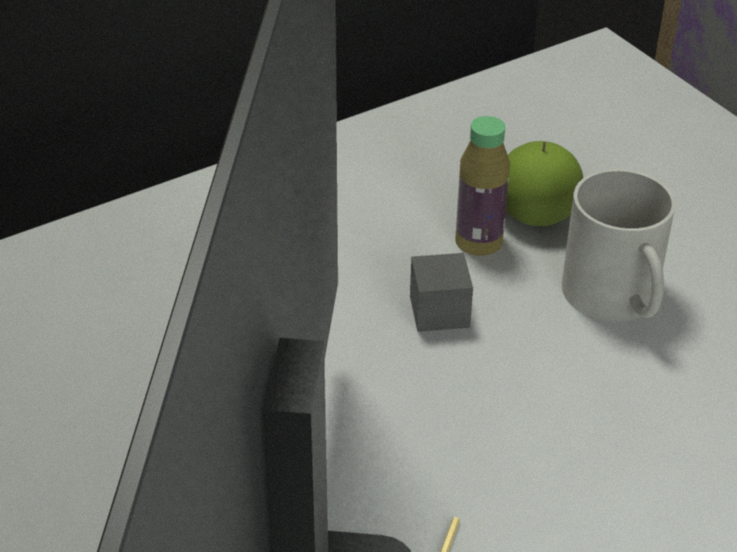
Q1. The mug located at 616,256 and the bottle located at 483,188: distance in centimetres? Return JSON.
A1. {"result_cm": 13.7}

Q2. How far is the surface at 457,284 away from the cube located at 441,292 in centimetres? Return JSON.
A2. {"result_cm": 1.6}

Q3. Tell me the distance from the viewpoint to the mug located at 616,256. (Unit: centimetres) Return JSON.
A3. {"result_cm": 112.4}

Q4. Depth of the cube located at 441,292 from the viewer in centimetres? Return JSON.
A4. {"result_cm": 113.4}

